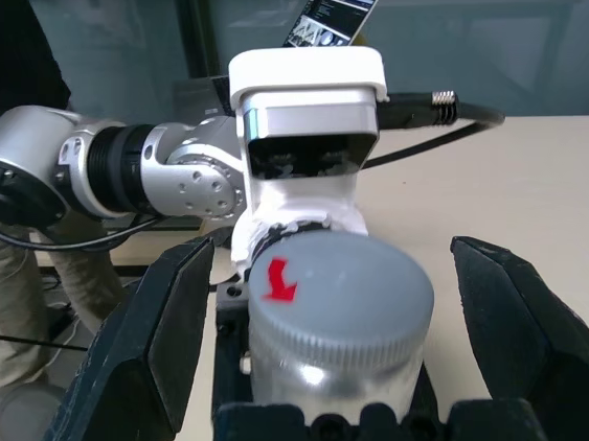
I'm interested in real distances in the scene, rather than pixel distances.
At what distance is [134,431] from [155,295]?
1.04 inches

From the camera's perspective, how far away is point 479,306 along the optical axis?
0.104 metres

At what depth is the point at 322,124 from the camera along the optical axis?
0.453 ft

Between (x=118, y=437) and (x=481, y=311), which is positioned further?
(x=481, y=311)

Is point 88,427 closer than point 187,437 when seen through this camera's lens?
Yes

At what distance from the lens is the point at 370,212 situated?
45.5 cm

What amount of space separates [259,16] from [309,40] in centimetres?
28.2

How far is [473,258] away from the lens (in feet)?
0.360

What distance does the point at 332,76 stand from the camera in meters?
0.139

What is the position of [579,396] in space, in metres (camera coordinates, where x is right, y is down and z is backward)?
(0.051, 0.031, -0.072)

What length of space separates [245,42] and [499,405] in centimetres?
99.3

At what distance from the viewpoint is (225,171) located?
21.5cm

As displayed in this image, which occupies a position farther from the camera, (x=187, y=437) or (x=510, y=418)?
(x=187, y=437)

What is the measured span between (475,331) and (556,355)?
0.107 feet

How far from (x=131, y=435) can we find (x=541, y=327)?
3.15 inches

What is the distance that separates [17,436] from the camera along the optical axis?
1.221 ft

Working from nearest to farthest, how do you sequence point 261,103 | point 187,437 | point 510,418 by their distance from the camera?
point 510,418 → point 261,103 → point 187,437

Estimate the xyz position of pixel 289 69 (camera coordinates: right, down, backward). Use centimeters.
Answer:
(-0.2, -5.1, -13.9)

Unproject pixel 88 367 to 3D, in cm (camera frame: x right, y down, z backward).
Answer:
(-3.6, 2.6, -7.2)

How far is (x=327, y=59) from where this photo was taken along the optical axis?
0.141 meters

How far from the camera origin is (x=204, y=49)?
93.0 centimetres

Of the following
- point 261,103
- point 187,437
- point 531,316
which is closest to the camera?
point 531,316
